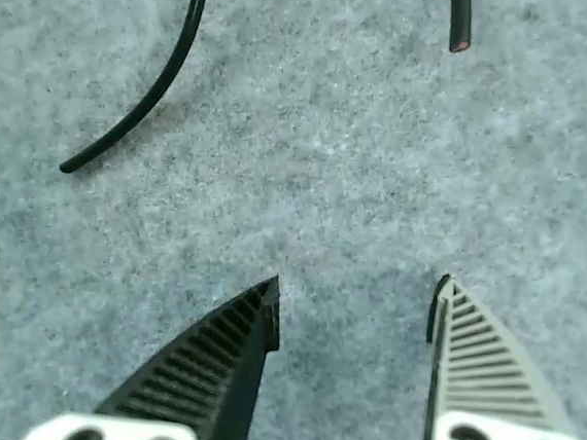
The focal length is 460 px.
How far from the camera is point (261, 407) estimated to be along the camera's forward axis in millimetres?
131

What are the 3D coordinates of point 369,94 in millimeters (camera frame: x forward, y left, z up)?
(132, -21, 36)

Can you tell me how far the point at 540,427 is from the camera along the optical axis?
75 millimetres

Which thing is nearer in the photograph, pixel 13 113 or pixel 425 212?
pixel 425 212

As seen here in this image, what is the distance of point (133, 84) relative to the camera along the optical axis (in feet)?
0.469

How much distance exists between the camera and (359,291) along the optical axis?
12.9 centimetres

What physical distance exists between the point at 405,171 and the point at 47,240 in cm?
11.0

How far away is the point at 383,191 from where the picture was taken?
129 mm

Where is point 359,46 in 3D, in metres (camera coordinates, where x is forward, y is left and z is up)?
(0.133, -0.019, 0.050)

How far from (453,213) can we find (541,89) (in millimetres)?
40

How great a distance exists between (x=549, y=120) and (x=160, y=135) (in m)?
0.109

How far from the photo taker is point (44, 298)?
145 millimetres

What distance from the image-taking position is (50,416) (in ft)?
0.467

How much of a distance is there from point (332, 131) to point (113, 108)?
0.220 feet

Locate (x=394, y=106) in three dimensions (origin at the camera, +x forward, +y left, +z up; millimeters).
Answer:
(131, -28, 32)

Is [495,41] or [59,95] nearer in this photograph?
[495,41]

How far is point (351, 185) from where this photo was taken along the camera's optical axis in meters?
0.131

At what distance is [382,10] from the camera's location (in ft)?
0.436

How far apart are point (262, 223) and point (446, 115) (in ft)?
0.196

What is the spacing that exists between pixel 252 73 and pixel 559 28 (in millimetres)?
85
